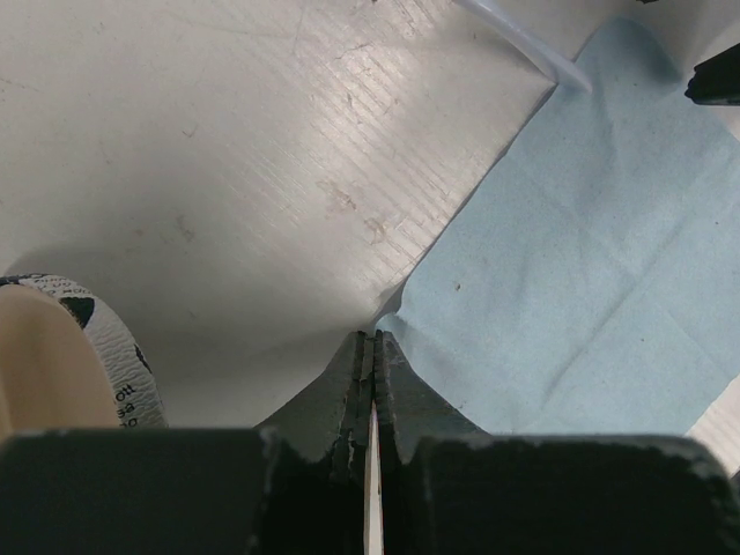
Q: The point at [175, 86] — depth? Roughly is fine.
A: 0.12 metres
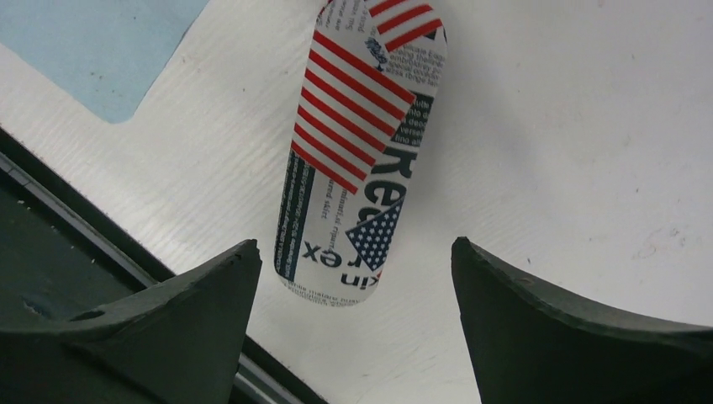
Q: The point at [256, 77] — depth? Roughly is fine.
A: 0.18 metres
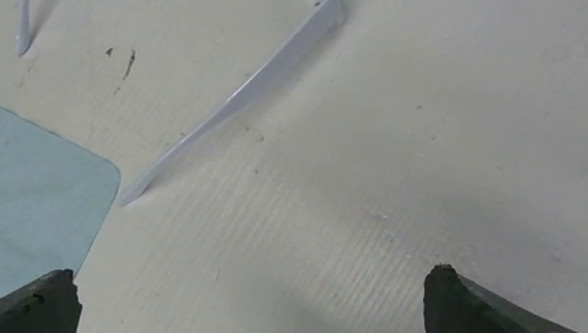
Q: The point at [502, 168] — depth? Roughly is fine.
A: 0.26 metres
